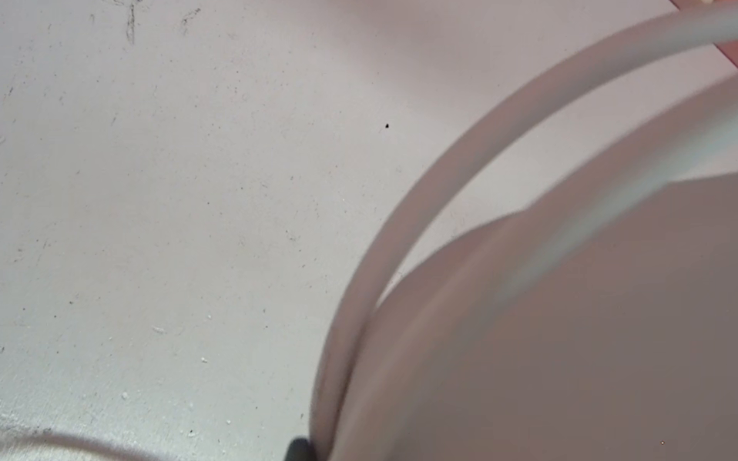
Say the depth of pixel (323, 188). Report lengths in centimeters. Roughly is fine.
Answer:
I'd estimate 30 cm.
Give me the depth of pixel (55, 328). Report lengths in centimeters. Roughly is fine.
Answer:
Close to 24 cm.
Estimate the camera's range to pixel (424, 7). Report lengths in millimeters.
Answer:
Roughly 313 mm from the viewpoint.
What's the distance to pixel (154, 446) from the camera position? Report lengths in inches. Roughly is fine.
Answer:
The depth is 11 in.
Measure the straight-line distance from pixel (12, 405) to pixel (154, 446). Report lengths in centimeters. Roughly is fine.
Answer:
Approximately 7 cm.
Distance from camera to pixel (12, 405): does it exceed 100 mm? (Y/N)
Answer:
Y.
